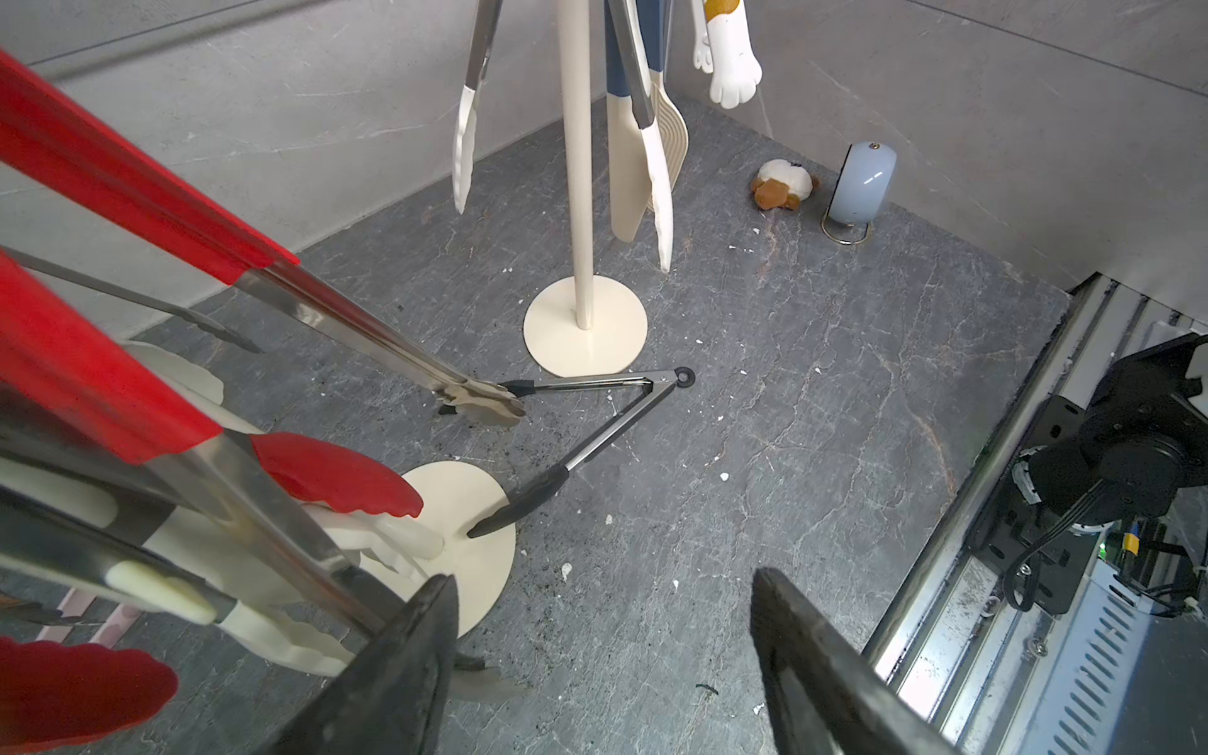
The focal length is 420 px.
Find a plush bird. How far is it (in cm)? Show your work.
Position in the image: (782, 184)
Opposite edges: (762, 209), (799, 164)
Apparent span = sqrt((799 - 762)^2 + (209 - 164)^2) = 58 px
True span ≈ 7.7 cm
Depth = focal length * true span / apparent span = 420 * 7.7 / 58 = 55.8 cm
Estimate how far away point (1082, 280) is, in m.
0.530
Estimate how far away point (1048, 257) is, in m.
0.544
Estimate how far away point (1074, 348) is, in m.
0.461
